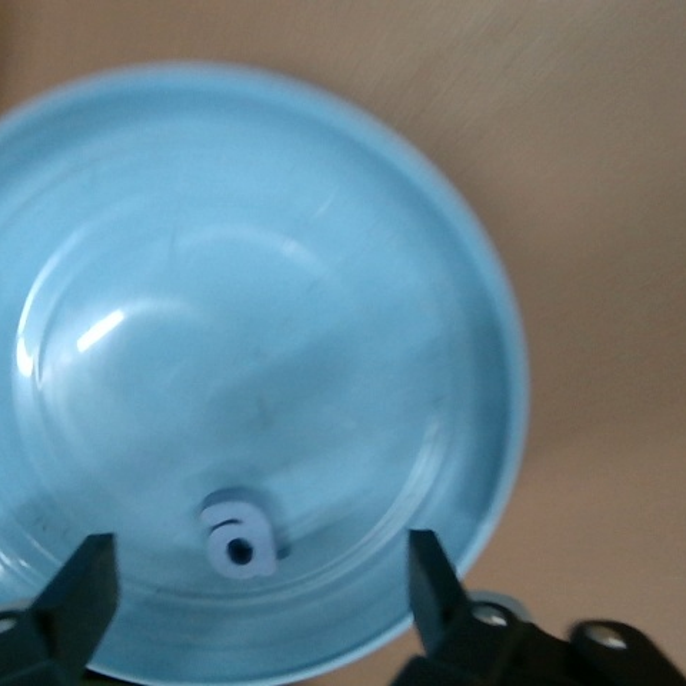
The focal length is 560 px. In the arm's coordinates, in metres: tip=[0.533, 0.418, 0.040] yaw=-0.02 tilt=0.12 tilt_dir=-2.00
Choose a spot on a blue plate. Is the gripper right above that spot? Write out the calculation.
Blue plate: pixel (187, 293)
Going straight down, the gripper lands at: (270, 490)
Gap right in the picture ≈ -0.025 m
Gap up in the picture ≈ 0.071 m
Picture right, in the arm's axes = (cos(yaw), sin(yaw)) = (cos(-0.02), sin(-0.02)) = (1.000, -0.020)
Picture up, in the arm's axes = (-sin(yaw), cos(yaw)) = (0.020, 1.000)
Move = gap right × picture right + gap up × picture up = -0.025 × (1.000, -0.020) + 0.071 × (0.020, 1.000) = (-0.024, 0.071) m
Target = tip + move = (0.533, 0.418) + (-0.024, 0.071) = (0.509, 0.489) m
Length of the move = √((-0.024)² + 0.071²) = 0.075 m
Lined up (within 0.02 m)? 0.075 ≥ 0.02, so no
